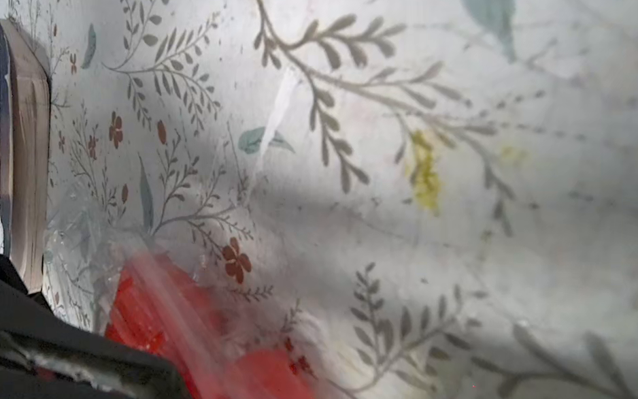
Range to the point at [99, 374], in cm? 10.2cm
Could you estimate how far the point at [20, 333] is from the camera, in cm? 10.6cm
If you measured from the camera, how much farther would the point at [27, 190] be than the point at [222, 247], in cm? 14.7cm
Is the point at [489, 39] in front of the point at [229, 269], as seen from the camera? Yes
What's the distance to the point at [435, 80] from the camera position, in cm? 9.5cm
